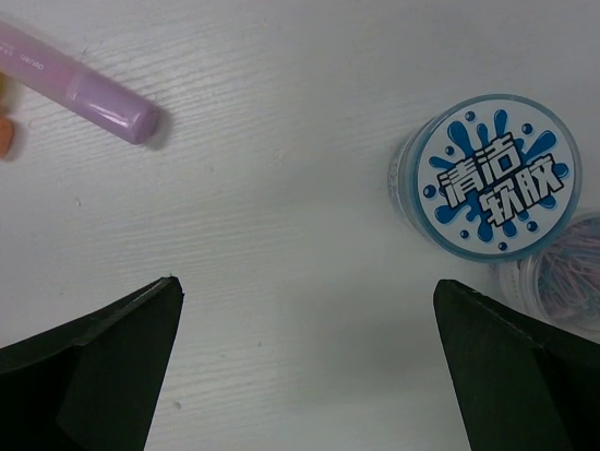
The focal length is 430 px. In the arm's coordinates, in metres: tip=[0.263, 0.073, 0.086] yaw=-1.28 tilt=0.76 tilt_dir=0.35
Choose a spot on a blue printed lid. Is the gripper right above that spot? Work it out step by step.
Blue printed lid: pixel (499, 173)
Where the gripper would land: (318, 250)
Offset right in the picture ~ 0.072 m
Offset up in the picture ~ 0.039 m
Picture right, in the arm's axes = (cos(yaw), sin(yaw)) = (cos(-1.28), sin(-1.28)) = (0.287, -0.958)
Picture up, in the arm's axes = (-sin(yaw), cos(yaw)) = (0.958, 0.287)
Move = offset right * picture right + offset up * picture up = 0.072 * (0.287, -0.958) + 0.039 * (0.958, 0.287) = (0.058, -0.058) m
Target = tip + move = (0.263, 0.073) + (0.058, -0.058) = (0.321, 0.015) m
Distance to move = sqrt(0.058**2 + (-0.058)**2) = 0.082 m
Lined up (within 0.02 m)? 0.082 >= 0.02, so no
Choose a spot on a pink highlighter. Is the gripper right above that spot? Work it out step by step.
Pink highlighter: pixel (14, 52)
Where the gripper would land: (318, 250)
Offset right in the picture ~ -0.158 m
Offset up in the picture ~ 0.107 m
Picture right, in the arm's axes = (cos(yaw), sin(yaw)) = (cos(-1.28), sin(-1.28)) = (0.287, -0.958)
Picture up, in the arm's axes = (-sin(yaw), cos(yaw)) = (0.958, 0.287)
Move = offset right * picture right + offset up * picture up = -0.158 * (0.287, -0.958) + 0.107 * (0.958, 0.287) = (0.057, 0.182) m
Target = tip + move = (0.263, 0.073) + (0.057, 0.182) = (0.320, 0.255) m
Distance to move = sqrt(0.057**2 + 0.182**2) = 0.191 m
Lined up (within 0.02 m)? 0.191 >= 0.02, so no
